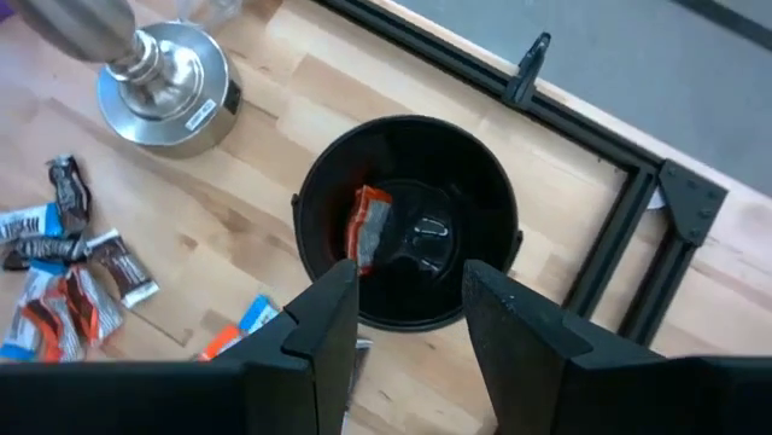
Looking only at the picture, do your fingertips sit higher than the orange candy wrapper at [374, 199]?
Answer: no
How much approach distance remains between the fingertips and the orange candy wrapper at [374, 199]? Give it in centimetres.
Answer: 24.6
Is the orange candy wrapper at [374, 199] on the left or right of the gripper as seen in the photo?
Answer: left
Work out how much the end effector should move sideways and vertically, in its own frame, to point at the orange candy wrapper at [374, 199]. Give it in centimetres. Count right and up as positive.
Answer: (-2.1, -5.7)
